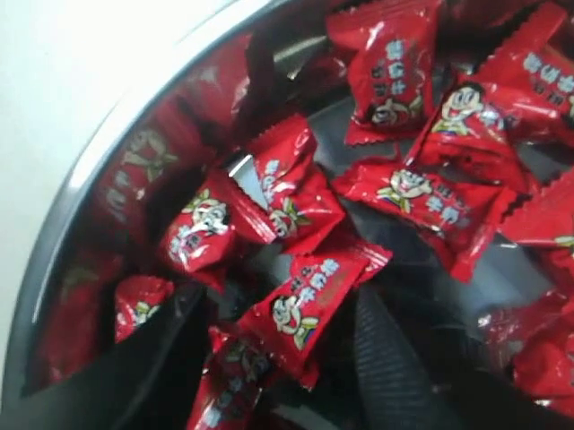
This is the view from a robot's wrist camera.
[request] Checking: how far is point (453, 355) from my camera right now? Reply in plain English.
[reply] The camera sees point (453, 355) at a depth of 3.3 in.
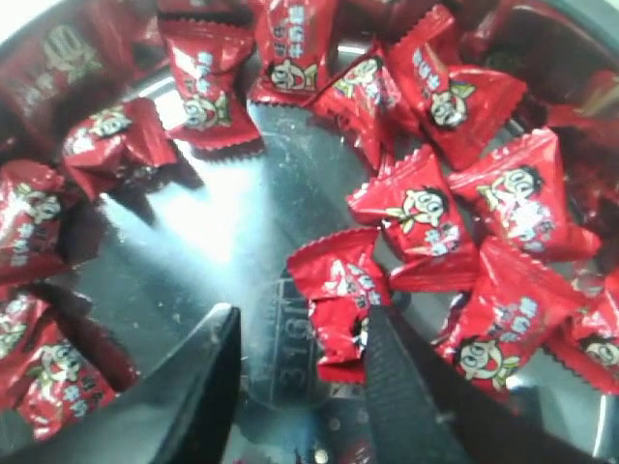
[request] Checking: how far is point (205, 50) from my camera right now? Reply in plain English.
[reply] The camera sees point (205, 50) at a depth of 5.7 in.
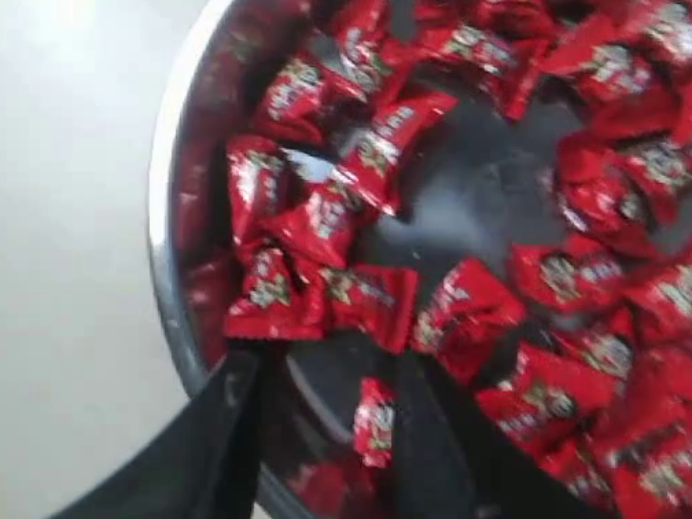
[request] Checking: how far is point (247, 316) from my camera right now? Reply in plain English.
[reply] The camera sees point (247, 316) at a depth of 8.9 in.
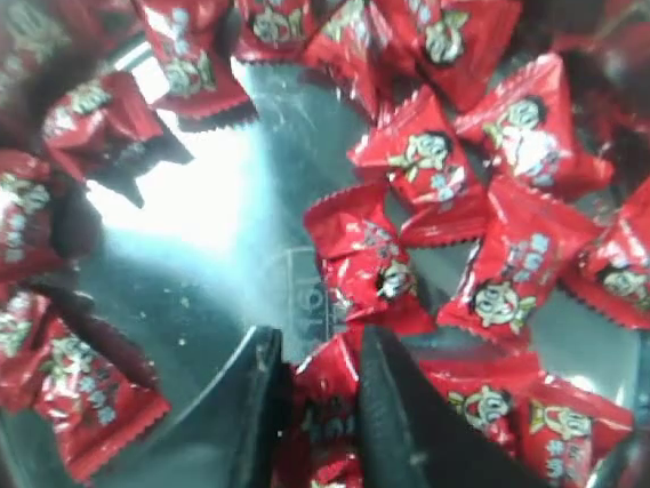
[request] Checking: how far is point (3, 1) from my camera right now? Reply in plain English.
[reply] The camera sees point (3, 1) at a depth of 5.6 in.
